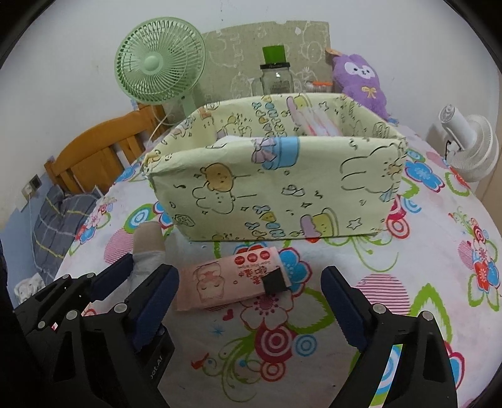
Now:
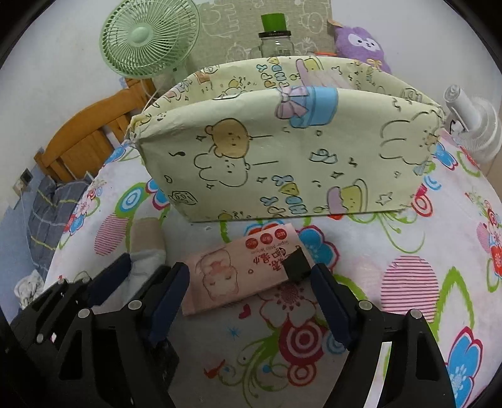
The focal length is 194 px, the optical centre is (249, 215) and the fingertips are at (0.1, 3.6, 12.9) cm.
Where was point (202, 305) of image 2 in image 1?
[193, 304]
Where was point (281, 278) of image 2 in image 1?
[259, 290]
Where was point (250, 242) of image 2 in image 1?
[238, 259]
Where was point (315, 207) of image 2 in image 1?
[292, 232]
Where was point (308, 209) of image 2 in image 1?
[285, 233]
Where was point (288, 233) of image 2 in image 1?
[271, 254]
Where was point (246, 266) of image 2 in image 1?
[232, 278]
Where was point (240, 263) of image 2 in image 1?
[228, 275]
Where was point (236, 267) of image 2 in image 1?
[224, 278]
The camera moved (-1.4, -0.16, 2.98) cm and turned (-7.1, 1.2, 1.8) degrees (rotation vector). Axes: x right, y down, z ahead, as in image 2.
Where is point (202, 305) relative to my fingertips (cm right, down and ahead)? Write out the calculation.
Same point in image 1: (193, 304)
Lens distortion: too large to triangulate
Estimated depth ≈ 11.1 cm
Right of the camera ≈ -3.0 cm
Down from the camera ≈ 5.7 cm
From the fingertips = (right, down, depth) - fingertips = (-3.0, 5.7, 11.1) - (0.1, 3.6, 12.9) = (-3.1, 2.1, -1.8) cm
Is that point where the fingertips would close? maybe
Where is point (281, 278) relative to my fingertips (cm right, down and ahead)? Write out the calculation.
Same point in image 1: (259, 290)
Lens distortion: small
Without the rotation = (259, 290) rotated by (7.1, -1.2, -1.8) degrees = (257, 263)
Shift in x = 257 - 281 = -24 px
Pixels from centre = 257 - 249 = 8 px
Depth = (focal length · move right - pixels from centre · move ahead) / shift = (194 · (-1.4) - 8 · 2.98) / (-24) = (-271.6 - 23.84) / (-24) = -295.44 / (-24) = 12.3 cm
Right of the camera ≈ 2.1 cm
Down from the camera ≈ 4.2 cm
From the fingertips = (right, down, depth) - fingertips = (2.1, 4.2, 12.3) - (0.1, 3.6, 12.9) = (2.0, 0.6, -0.6) cm
Is that point where the fingertips would close? maybe
